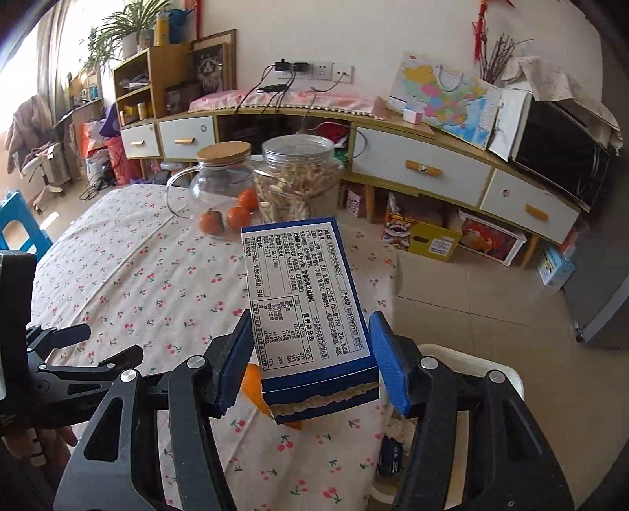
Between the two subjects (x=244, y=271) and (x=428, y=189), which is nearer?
(x=244, y=271)

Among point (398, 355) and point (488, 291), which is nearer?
point (398, 355)

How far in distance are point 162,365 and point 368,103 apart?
33.81 inches

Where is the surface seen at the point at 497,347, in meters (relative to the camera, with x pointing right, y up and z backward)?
(0.559, -0.277, -0.545)

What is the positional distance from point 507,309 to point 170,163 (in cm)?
161.3

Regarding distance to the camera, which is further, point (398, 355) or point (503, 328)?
point (503, 328)

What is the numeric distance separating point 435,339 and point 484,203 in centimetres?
49.8

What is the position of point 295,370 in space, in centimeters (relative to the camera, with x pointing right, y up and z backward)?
(-0.9, -5.2, -10.3)

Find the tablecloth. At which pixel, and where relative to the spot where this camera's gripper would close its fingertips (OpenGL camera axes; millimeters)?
[129,275], offset (-285, 8, -163)

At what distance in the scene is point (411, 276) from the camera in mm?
747

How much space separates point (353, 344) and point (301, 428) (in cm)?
13.4

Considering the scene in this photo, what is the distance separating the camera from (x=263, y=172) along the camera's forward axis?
266mm

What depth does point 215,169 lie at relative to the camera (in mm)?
307

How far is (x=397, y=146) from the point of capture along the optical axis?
2.237 ft

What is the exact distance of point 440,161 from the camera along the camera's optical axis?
0.659m

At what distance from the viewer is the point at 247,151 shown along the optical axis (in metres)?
0.316

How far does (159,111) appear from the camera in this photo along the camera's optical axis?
0.833m

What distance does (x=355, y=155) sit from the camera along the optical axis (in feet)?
2.455
